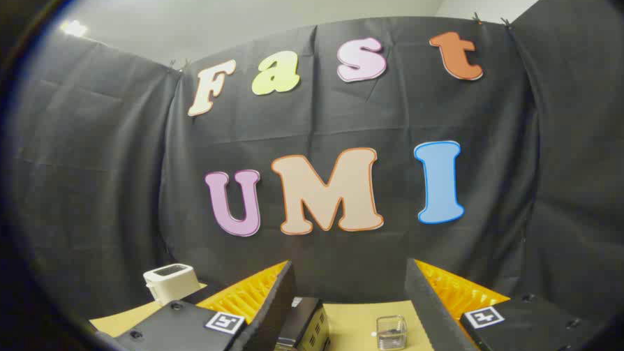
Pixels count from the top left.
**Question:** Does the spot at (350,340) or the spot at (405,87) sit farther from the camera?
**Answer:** The spot at (405,87).

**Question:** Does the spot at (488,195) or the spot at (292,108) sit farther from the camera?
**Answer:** The spot at (292,108).

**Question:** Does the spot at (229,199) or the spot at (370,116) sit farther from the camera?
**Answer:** The spot at (229,199).

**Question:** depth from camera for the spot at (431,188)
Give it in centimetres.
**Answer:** Approximately 66.3 centimeters.

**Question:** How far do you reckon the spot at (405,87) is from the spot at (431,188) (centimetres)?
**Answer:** Approximately 41.7 centimeters.

